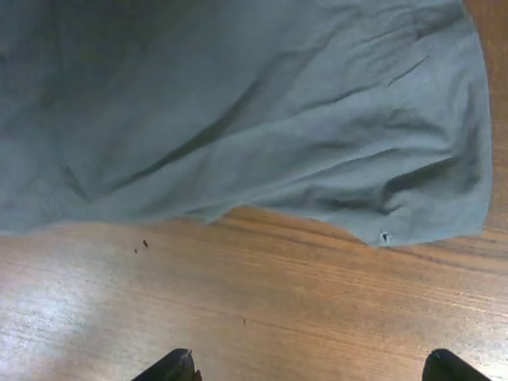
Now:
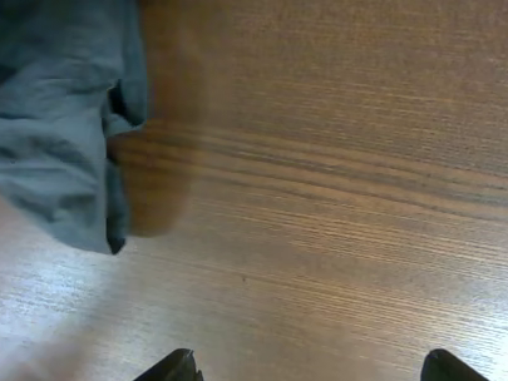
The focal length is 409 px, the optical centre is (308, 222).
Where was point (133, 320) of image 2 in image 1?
[133, 360]
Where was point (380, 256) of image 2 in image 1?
[378, 303]
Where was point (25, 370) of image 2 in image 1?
out of view
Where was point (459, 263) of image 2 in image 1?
[454, 312]
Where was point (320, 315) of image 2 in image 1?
[318, 359]
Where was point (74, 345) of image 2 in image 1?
out of view
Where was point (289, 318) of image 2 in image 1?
[287, 362]
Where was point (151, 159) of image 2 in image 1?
hidden
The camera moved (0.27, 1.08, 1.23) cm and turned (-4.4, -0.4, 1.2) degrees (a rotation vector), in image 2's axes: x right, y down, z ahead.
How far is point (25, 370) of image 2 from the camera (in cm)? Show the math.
Same point in image 1: out of view, so can't triangulate
Depth by eye ≈ 38.6 cm
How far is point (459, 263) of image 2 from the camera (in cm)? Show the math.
Same point in image 1: (454, 312)
Lens distortion: small
Without the rotation = (454, 312) rotated by (4.4, 0.4, -1.2) degrees = (457, 277)
Parallax in y = 277 - 263 = 14 px
Pixels from centre = 277 - 222 = 55 px
Depth = (focal length * move down - pixels from centre * move ahead) / parallax = (409 * 1.08 - 55 * 1.23) / 14 = (441.72 - 67.65) / 14 = 374.07 / 14 = 26.7 cm
